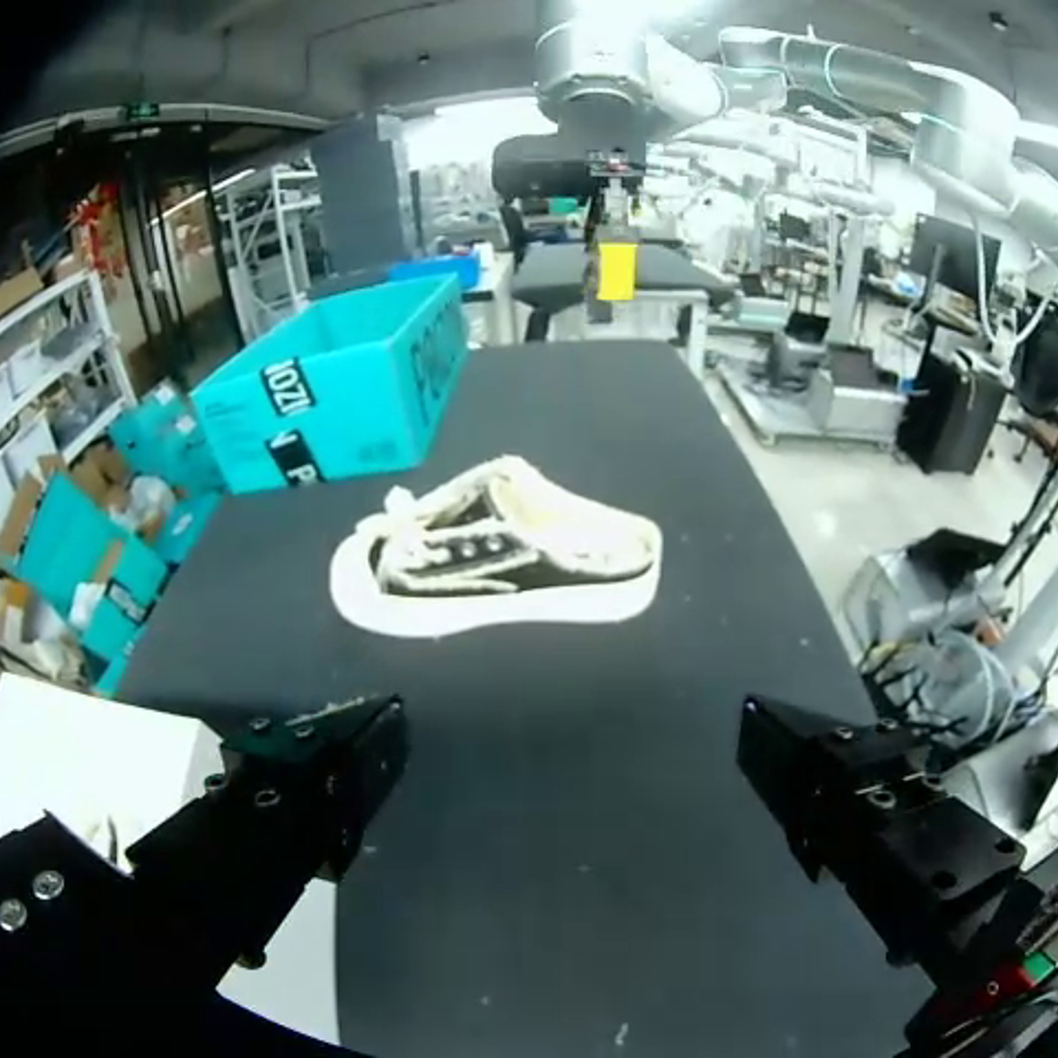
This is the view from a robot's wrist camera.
Is the shoe narrow enough to fit between fingers that open to 60 mm?
Answer: No.
quick one: does the shoe move right or left to get to the teal shoebox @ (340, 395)?
Answer: Left.
Suppose the shoe doesn't move. Would the teal shoebox have to travel farther from the camera or closer to the camera to reach it?
Answer: Closer.
